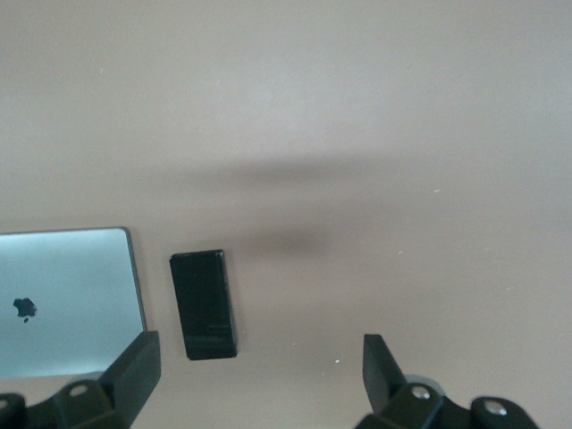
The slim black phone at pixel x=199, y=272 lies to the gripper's left.
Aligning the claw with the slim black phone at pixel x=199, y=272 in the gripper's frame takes 104 mm left and 50 mm down.
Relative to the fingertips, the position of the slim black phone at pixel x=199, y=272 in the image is higher.
